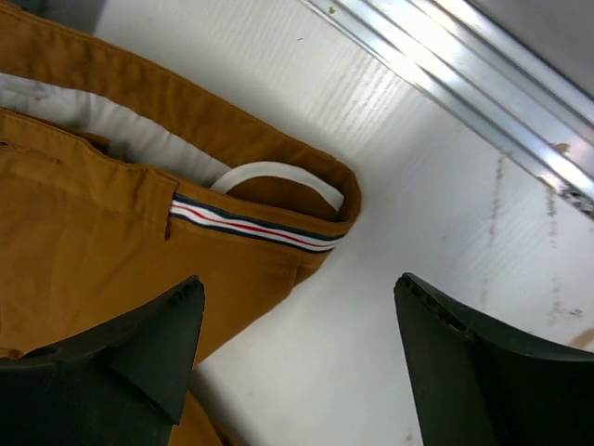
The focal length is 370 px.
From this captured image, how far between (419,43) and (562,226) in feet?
0.447

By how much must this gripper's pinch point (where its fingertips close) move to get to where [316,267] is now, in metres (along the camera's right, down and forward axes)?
(0.012, 0.004, 0.089)

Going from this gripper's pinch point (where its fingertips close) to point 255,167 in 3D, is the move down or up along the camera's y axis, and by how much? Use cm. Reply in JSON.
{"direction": "up", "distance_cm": 5.8}

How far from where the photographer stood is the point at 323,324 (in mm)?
270

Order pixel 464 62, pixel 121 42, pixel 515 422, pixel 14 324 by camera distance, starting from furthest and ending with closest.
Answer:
1. pixel 14 324
2. pixel 121 42
3. pixel 464 62
4. pixel 515 422

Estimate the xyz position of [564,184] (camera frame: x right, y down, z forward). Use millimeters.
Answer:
(152, -24, 209)

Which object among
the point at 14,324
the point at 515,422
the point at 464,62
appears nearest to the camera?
the point at 515,422

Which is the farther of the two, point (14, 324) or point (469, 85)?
point (14, 324)

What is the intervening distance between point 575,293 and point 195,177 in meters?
0.253

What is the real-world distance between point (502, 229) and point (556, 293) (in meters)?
0.053

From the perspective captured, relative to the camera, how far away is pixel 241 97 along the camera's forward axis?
9.29 inches

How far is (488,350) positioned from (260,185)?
0.173 metres

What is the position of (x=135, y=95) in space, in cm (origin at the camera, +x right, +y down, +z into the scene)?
(-10.6, -8.3, 23.1)

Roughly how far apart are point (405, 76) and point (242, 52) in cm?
10.1

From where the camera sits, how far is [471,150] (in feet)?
0.700

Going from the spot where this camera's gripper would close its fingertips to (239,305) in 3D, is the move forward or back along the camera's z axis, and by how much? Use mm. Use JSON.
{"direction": "forward", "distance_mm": 91}

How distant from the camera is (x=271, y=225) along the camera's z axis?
21.1 cm

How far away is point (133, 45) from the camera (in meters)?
0.244

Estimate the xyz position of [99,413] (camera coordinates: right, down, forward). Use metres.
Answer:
(-0.040, 0.037, 0.071)

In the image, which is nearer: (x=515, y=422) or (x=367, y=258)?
(x=515, y=422)

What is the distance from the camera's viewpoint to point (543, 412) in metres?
0.058

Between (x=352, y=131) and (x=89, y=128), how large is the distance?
0.580ft

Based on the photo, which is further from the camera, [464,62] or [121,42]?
[121,42]

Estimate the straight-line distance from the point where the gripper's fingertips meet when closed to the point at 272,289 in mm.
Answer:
92

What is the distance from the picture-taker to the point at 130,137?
0.246 metres

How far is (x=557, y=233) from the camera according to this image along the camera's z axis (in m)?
0.215

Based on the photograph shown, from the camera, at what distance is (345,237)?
0.809ft
